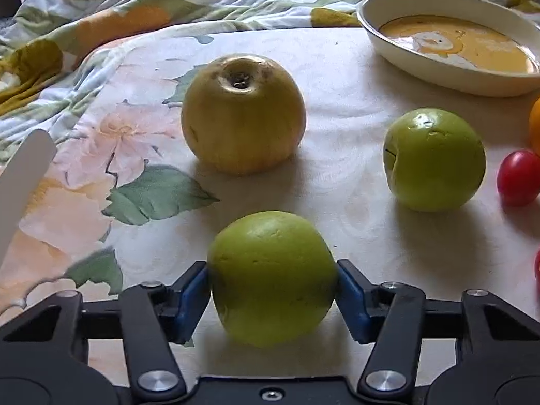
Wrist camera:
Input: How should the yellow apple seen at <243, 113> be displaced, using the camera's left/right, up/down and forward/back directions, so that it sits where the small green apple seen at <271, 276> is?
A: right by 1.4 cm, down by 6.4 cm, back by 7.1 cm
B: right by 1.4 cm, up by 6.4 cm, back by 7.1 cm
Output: A
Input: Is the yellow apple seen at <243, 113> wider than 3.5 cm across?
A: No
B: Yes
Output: B
